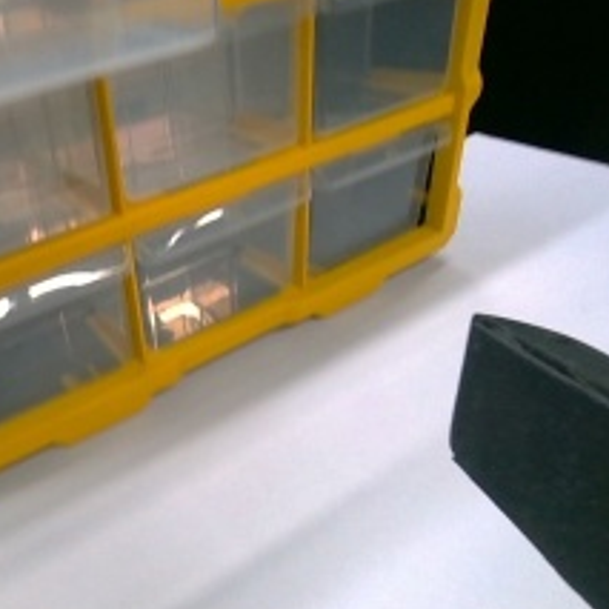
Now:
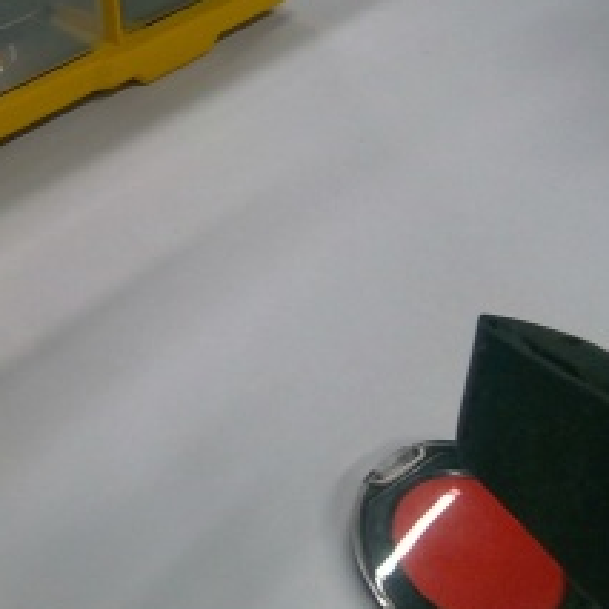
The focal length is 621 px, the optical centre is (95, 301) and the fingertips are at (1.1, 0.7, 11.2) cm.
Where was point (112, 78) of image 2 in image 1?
[297, 314]
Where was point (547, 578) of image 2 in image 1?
out of view
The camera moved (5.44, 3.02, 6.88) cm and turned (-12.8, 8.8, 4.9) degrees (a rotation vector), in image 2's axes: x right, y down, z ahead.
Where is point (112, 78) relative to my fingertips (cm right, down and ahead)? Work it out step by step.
In image 1: (297, 314)
Lens distortion: small
Corrected for the turn = (297, 314) rotated by (12.8, -8.8, -4.9) degrees = (193, 162)
Parallax in y = 162 - 78 = 84 px
Pixels from centre = 162 - 301 = -139 px
Depth = (focal length · move down - pixels from centre · move ahead) / parallax = (621 · 3.02 - (-139) · 6.88) / 84 = (1875.42 - (-956.32)) / 84 = 2831.74 / 84 = 33.7 cm
Right of the camera = (x - centre x) · depth / focal length = (112 - 95) · 33.7 / 621 = 0.9 cm
Down from the camera = (y - centre y) · depth / focal length = (78 - 301) · 33.7 / 621 = -12.1 cm
From the fingertips = (right, down, depth) - fingertips = (0.9, -12.1, 33.7) - (1.1, 0.7, 11.2) = (-0.2, -12.8, 22.5) cm
Is that point where the fingertips would close? no
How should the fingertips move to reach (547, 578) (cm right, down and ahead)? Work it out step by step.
In image 1: out of view, so can't triangulate
Depth ≈ 15.3 cm
Right of the camera ≈ 11.3 cm
Down from the camera ≈ 6.9 cm
From the fingertips = (right, down, depth) - fingertips = (11.3, 6.9, 15.3) - (1.1, 0.7, 11.2) = (10.2, 6.2, 4.1) cm
Is that point where the fingertips would close? no
